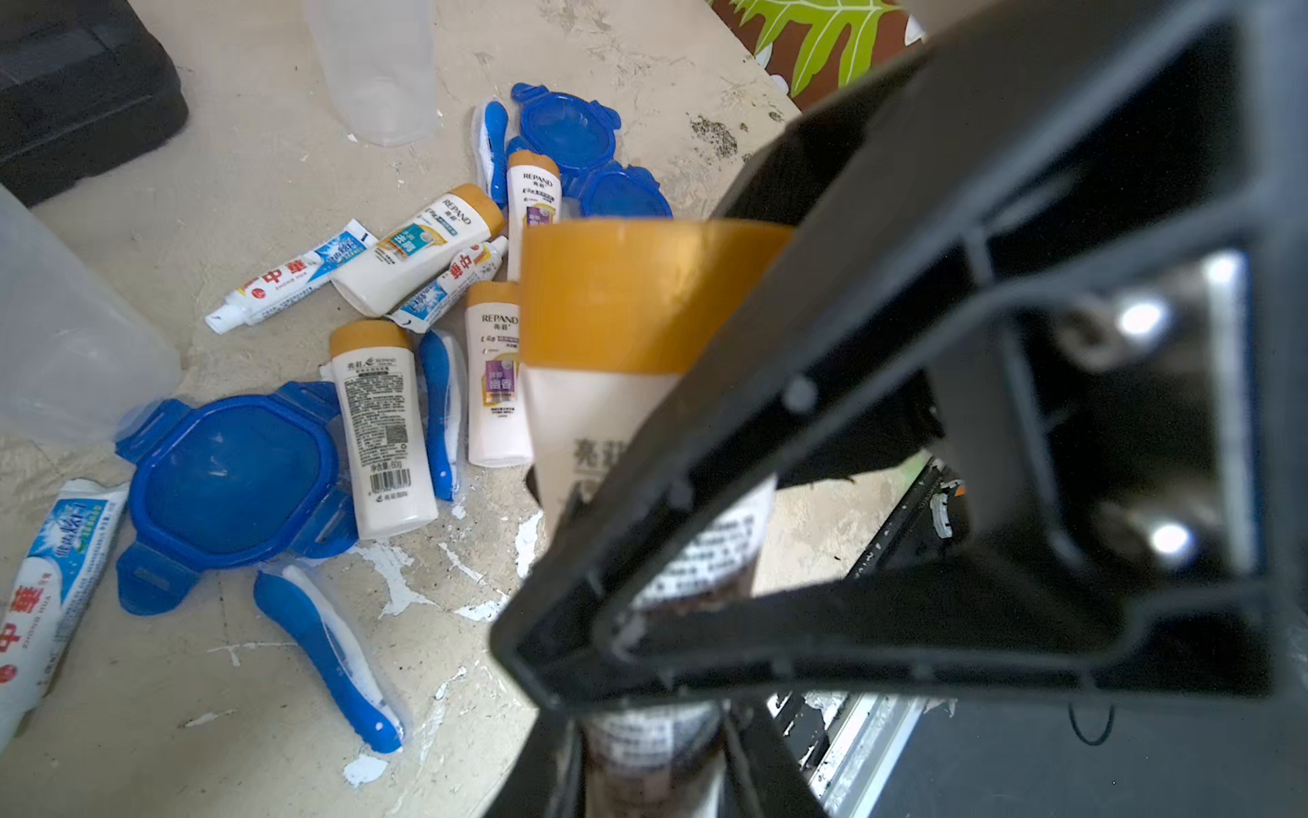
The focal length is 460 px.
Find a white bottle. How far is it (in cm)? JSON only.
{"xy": [375, 376], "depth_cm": 26.4}
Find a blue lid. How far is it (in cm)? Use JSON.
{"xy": [242, 470], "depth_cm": 24.1}
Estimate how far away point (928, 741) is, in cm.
31.7
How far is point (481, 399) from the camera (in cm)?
28.0
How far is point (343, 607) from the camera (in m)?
0.24
